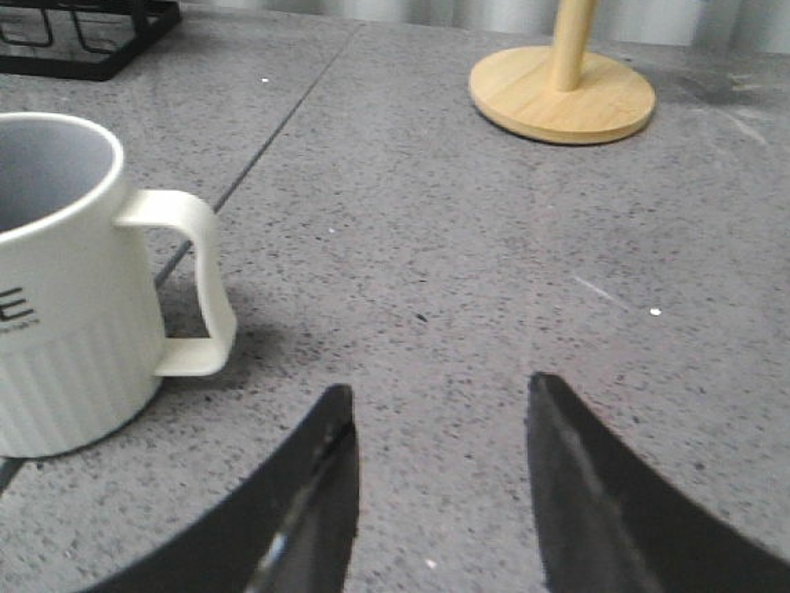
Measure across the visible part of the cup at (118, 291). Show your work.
Physical size ≈ 10.1 cm
Opposite edges: (118, 140), (118, 426)
Size in pixels = 426 - 140 = 286 px
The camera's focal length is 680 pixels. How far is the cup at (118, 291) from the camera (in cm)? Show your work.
Depth = focal length * physical size / size in pixels = 680 * 10.1 / 286 = 24.0 cm
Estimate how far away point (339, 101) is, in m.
0.47
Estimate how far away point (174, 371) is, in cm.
25.3
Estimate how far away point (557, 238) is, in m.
0.35
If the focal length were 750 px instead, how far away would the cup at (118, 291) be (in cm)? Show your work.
Depth = focal length * physical size / size in pixels = 750 * 10.1 / 286 = 26.5 cm
